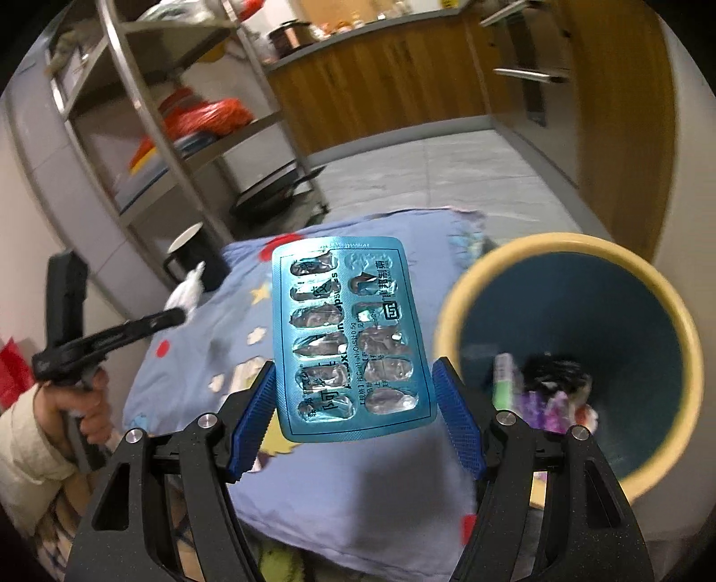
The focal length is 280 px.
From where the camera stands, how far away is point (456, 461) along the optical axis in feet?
0.542

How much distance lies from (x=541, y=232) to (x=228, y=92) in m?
1.488

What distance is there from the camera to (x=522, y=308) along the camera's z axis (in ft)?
0.901

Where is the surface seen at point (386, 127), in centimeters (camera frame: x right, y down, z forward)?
(17.1, -101.4, 143.3)

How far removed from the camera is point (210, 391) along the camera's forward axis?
0.962ft

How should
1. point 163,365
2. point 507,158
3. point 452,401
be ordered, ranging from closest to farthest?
point 452,401, point 163,365, point 507,158

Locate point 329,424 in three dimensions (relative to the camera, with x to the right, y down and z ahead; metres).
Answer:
(-0.012, 0.052, 0.102)

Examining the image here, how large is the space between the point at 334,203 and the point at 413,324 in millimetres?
1105

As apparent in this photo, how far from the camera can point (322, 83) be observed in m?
1.268

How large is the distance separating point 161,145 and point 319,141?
1387 mm

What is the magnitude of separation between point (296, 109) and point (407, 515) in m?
1.889

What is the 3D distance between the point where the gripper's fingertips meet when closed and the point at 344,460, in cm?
11.0

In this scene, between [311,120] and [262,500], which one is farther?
[311,120]

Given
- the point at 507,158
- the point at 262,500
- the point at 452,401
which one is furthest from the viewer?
the point at 507,158

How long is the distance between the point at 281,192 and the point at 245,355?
0.752 metres

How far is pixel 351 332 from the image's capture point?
115mm

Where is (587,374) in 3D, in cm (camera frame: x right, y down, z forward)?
(29.1, 10.0, 24.9)

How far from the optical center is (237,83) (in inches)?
41.16

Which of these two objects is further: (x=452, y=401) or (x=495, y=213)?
(x=495, y=213)

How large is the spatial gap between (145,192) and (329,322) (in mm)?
655

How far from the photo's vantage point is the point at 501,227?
26.61 inches

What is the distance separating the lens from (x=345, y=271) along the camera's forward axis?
0.404 feet

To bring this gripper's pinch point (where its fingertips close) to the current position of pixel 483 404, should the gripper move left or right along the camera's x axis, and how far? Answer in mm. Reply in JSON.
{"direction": "right", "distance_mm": 40}

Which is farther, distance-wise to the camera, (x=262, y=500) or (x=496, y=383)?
(x=496, y=383)

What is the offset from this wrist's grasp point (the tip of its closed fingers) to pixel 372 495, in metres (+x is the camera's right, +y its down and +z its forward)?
(0.009, 0.108, 0.032)

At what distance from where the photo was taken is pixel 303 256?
0.416 feet

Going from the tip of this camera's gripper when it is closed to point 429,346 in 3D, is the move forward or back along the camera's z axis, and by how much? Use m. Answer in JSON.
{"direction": "forward", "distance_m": 0.101}
